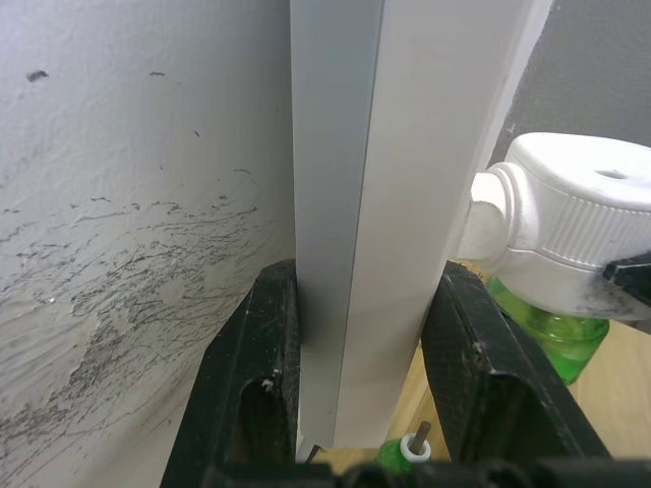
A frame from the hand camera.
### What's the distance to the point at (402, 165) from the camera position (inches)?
About 2.4 inches.

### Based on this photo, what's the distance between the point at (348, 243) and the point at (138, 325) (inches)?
Around 2.1 inches.

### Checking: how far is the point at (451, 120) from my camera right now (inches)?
About 2.3 inches from the camera.

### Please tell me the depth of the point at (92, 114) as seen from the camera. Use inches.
The point at (92, 114) sits about 2.4 inches away.

